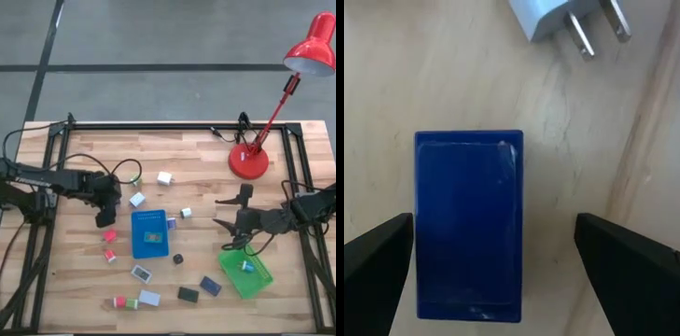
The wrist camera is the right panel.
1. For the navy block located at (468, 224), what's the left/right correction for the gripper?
1.0 centimetres to the left or so.
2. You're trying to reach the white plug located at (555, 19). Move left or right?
Easy: right.
